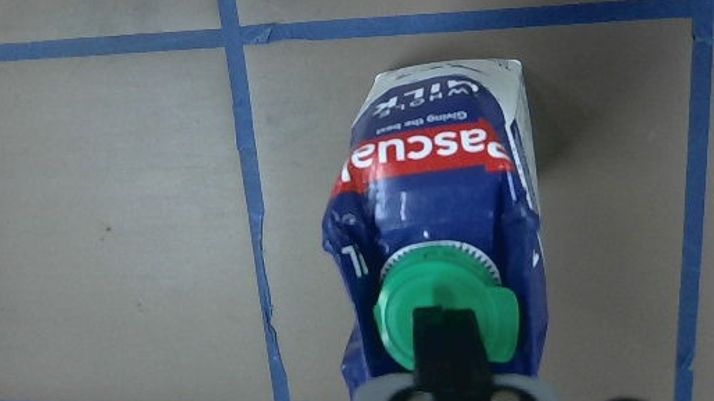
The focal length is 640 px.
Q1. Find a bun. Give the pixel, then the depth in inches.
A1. Not in view

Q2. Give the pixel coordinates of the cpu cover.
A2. No cpu cover in this image

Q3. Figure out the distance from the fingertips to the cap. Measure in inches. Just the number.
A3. 0.6

